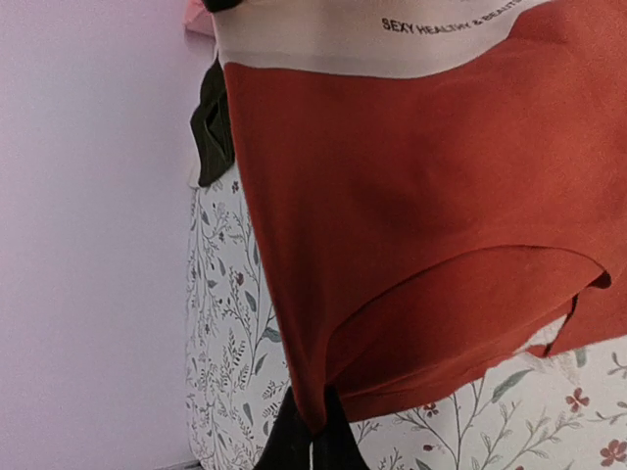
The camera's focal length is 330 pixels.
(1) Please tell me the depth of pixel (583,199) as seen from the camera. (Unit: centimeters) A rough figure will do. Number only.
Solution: 13
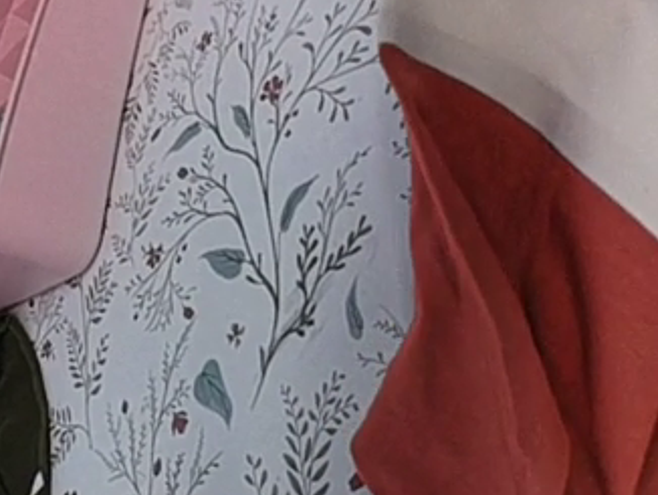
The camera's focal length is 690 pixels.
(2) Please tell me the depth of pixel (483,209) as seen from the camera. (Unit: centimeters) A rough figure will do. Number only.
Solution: 16
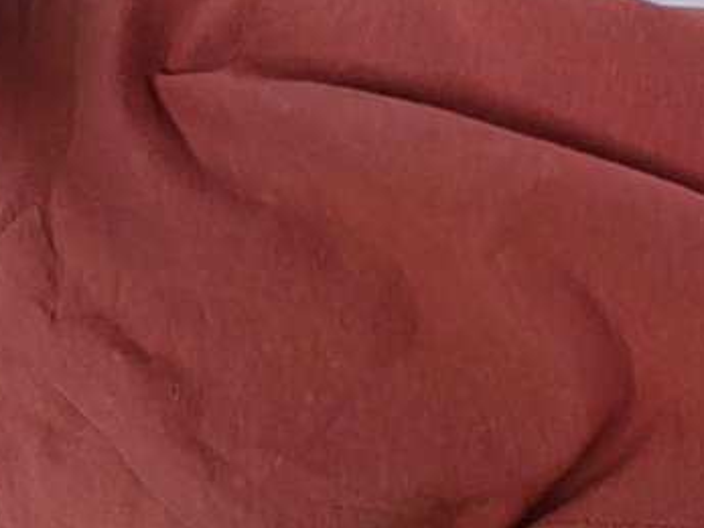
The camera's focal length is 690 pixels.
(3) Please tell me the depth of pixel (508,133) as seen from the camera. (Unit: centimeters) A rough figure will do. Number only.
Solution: 11
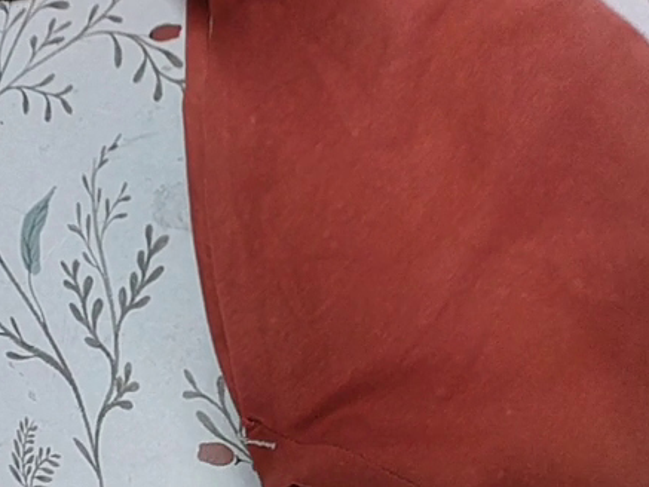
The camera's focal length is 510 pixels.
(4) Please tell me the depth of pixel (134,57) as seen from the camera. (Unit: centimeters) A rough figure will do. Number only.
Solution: 15
